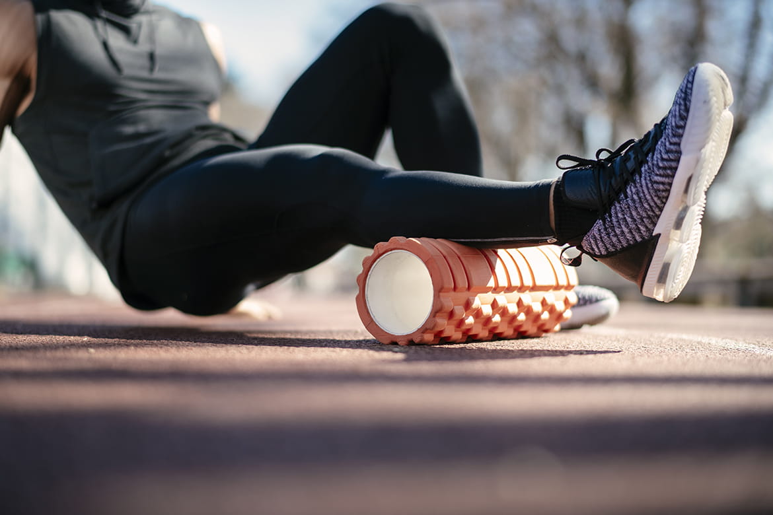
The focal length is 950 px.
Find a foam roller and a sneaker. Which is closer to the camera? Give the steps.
Foam roller: at (462, 291), depth: about 121.5 cm
Sneaker: at (654, 187), depth: about 109.4 cm
Depths: 109.4 < 121.5
Closer: sneaker
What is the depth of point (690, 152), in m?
1.073
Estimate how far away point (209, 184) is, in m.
1.313
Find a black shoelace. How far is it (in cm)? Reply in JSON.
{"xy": [612, 172], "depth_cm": 112.9}
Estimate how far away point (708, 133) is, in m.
1.070
